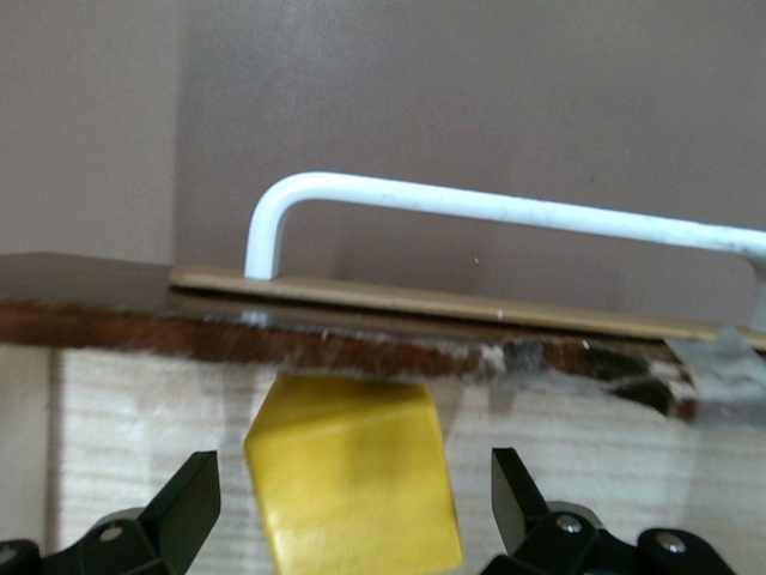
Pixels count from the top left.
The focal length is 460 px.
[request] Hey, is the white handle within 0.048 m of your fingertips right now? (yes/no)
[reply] No.
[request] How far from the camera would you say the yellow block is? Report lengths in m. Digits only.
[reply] 0.113
